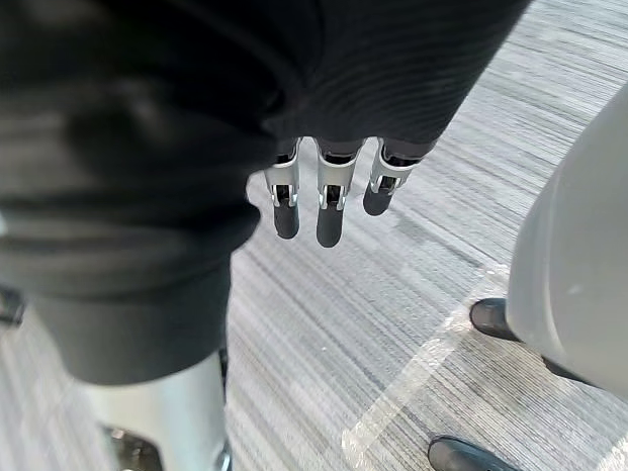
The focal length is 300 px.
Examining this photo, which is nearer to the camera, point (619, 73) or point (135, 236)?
point (135, 236)

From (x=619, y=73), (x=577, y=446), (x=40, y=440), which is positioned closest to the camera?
(x=577, y=446)

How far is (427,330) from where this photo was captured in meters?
0.559

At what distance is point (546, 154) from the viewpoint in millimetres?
574

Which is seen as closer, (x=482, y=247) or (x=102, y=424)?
(x=102, y=424)

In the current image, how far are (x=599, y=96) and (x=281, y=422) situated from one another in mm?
870

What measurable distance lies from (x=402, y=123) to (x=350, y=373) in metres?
0.593

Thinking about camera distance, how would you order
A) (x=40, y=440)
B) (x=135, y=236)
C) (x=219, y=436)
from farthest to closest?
(x=40, y=440) > (x=219, y=436) > (x=135, y=236)

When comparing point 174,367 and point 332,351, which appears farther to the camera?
point 332,351

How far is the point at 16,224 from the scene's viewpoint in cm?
4.7

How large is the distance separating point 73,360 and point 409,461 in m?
0.617

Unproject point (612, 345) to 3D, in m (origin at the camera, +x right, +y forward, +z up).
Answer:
(0.151, 0.154, -0.056)

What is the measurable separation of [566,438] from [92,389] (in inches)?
24.81

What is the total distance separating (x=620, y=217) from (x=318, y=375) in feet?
1.863

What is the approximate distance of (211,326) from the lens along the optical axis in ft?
0.209

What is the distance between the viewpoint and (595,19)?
618 mm

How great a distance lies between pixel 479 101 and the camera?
652mm

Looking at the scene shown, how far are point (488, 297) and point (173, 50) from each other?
1.975 ft

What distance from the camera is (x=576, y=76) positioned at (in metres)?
0.598

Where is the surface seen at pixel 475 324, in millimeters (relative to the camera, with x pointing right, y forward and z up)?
(272, 517, -151)

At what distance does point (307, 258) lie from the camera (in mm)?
698

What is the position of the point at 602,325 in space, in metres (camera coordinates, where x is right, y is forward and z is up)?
(0.147, 0.156, -0.046)

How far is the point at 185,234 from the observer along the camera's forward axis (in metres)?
0.053
